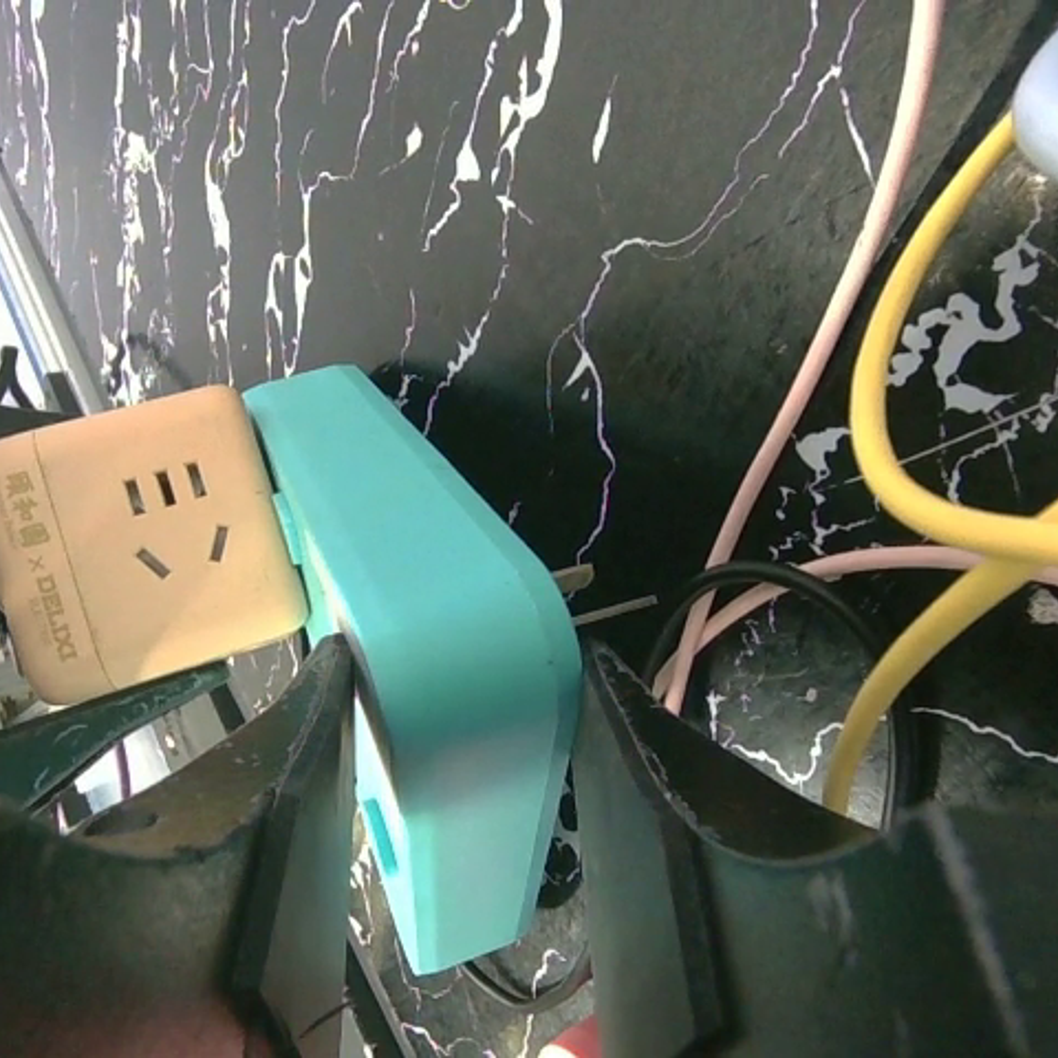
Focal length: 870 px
What depth does the camera see the teal power strip @ (452, 611) at?

12.3cm.

From the image, estimate how long the teal power strip @ (452, 611) really is.

12.8cm.

Would a 1cm slot accommodate the teal power strip @ (452, 611) widthwise? Yes or no?

No.

Any idea how far the beige socket cube @ (137, 567) is from the teal power strip @ (452, 611)?

8.5cm.

